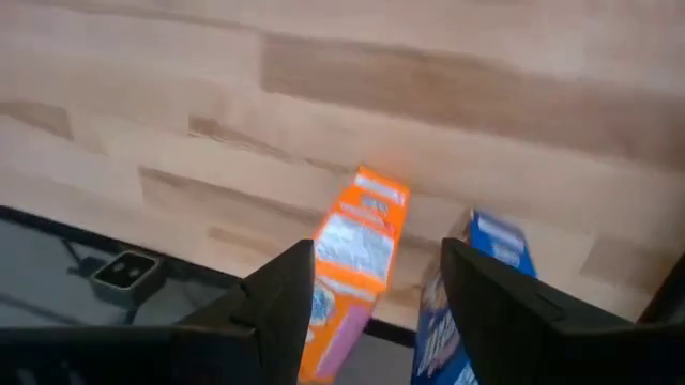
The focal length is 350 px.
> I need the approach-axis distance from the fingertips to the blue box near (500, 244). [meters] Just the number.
0.102
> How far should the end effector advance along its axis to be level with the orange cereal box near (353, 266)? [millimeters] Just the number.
43
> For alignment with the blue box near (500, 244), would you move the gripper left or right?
right
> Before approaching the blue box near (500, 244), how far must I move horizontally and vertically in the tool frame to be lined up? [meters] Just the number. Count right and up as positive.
0.087, -0.053
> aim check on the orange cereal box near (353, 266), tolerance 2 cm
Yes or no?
no
